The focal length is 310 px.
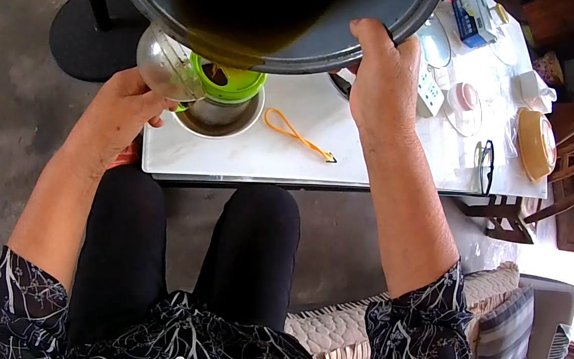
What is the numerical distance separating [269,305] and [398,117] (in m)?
0.36

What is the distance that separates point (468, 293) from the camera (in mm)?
873

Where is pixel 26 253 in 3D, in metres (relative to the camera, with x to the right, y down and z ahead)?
(-0.220, 0.062, 0.194)

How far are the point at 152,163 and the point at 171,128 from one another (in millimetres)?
57

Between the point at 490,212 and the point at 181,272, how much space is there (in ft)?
4.64

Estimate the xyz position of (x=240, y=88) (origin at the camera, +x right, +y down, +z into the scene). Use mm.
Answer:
(-43, -89, 294)

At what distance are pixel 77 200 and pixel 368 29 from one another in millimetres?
283

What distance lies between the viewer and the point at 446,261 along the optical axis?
0.26m

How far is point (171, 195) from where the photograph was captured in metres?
0.84

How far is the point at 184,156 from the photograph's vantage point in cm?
42.4

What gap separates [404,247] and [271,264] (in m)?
0.24

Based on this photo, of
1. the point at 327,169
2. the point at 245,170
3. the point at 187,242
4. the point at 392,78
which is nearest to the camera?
the point at 392,78

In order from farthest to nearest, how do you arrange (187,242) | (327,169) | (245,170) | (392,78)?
(187,242), (327,169), (245,170), (392,78)

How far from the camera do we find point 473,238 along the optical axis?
136.0 cm

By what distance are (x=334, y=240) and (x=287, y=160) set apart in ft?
2.00

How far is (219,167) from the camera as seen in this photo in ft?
1.45

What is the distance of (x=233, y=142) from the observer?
0.45 m

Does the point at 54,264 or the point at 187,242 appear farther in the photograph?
the point at 187,242

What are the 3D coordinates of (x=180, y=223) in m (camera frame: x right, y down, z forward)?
(-0.305, 0.127, 0.859)

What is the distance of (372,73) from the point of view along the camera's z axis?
21.6cm

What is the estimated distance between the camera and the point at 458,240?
4.343ft

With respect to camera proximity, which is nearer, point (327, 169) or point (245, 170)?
point (245, 170)
